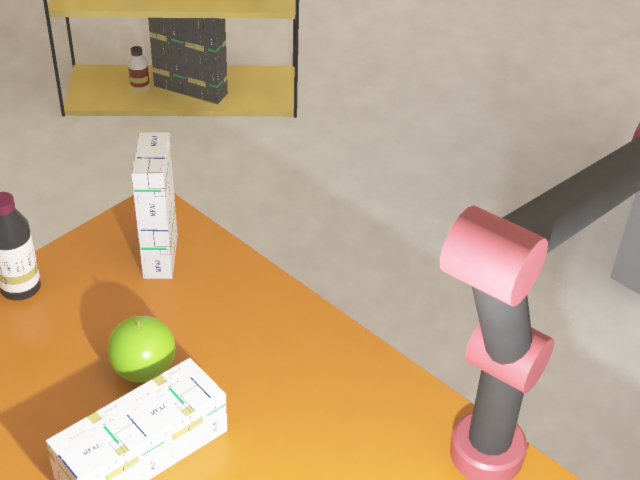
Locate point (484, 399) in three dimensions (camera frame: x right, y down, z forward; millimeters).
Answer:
(178, 172, 1165)

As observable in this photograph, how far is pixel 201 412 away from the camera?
1.216 m

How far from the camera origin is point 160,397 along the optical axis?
4.000 ft

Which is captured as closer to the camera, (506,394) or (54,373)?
(506,394)

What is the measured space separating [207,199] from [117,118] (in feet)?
1.322

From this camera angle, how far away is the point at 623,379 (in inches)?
85.33

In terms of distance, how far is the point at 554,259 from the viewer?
2.423m

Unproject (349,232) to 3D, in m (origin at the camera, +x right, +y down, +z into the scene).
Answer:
(0.068, -0.017, 2.469)

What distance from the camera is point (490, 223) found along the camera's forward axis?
92.3 centimetres

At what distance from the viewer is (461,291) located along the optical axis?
2339 millimetres

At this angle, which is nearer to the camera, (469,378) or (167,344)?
(167,344)

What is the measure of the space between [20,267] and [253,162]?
1303 mm

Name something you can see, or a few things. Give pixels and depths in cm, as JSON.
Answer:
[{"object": "box", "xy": [155, 204], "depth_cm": 136.9}]

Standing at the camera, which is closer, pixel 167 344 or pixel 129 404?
pixel 129 404

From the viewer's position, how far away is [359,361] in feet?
4.463

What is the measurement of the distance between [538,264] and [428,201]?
1.625m

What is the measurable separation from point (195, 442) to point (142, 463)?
73 millimetres

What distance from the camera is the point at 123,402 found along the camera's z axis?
121.2cm
